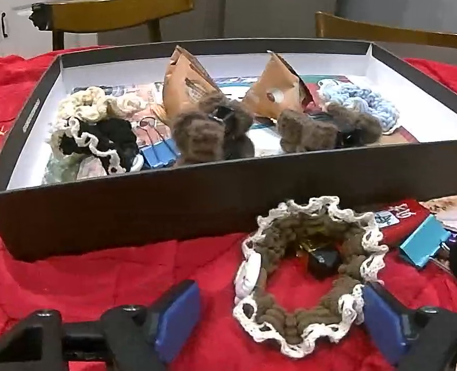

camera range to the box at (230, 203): 19 cm
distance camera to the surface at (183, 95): 26 cm
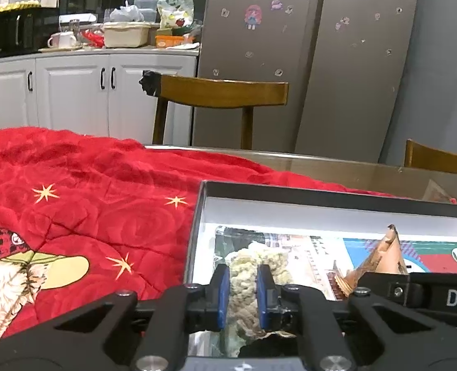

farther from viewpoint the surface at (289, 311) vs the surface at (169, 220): the surface at (169, 220)
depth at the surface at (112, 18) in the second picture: 143 cm
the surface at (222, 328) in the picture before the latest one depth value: 16 cm
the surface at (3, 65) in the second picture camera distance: 134 cm
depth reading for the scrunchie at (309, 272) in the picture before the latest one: 18 cm
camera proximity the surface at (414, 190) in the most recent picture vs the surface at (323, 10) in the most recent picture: the surface at (414, 190) in the most recent picture
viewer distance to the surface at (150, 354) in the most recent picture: 6 cm
